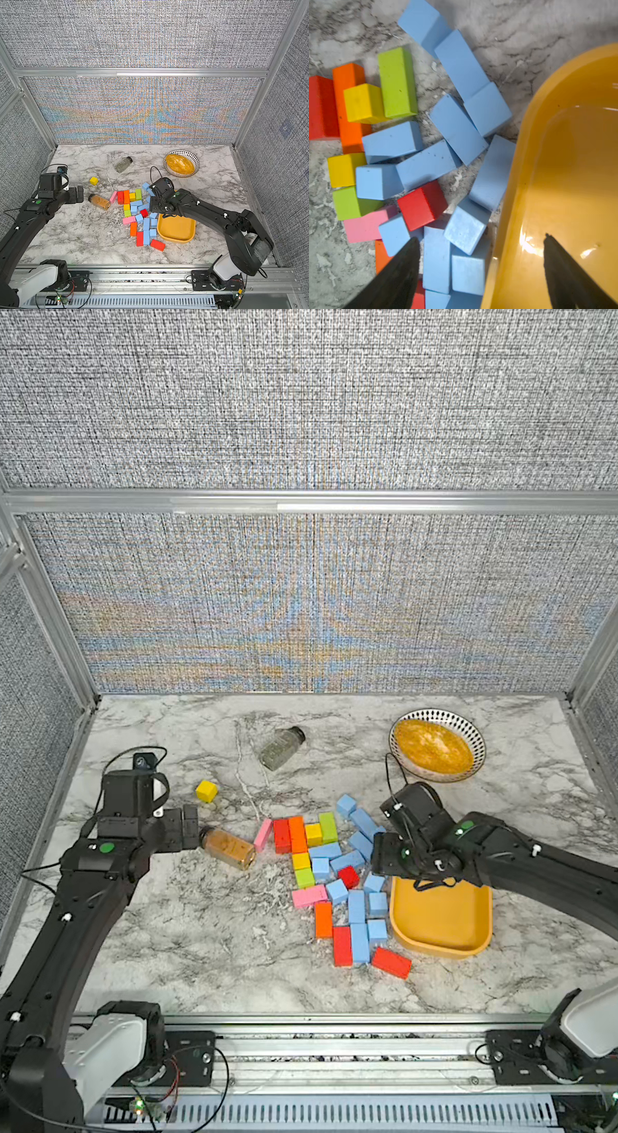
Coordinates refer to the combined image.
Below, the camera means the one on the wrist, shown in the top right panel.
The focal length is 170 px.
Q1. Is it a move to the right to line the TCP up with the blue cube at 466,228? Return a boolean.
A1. false

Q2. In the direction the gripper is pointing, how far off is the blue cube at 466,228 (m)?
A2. 0.042 meters

